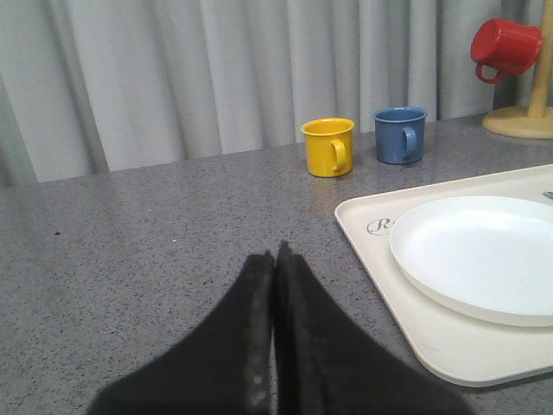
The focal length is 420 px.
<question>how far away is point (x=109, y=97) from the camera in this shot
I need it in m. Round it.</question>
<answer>0.70 m</answer>
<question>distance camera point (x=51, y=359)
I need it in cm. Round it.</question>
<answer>35 cm</answer>
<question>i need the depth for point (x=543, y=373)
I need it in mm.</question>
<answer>281 mm</answer>
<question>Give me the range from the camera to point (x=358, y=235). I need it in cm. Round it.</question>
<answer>46 cm</answer>
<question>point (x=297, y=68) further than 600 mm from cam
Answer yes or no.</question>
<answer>yes</answer>
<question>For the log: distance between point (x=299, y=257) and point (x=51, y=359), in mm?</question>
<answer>323 mm</answer>
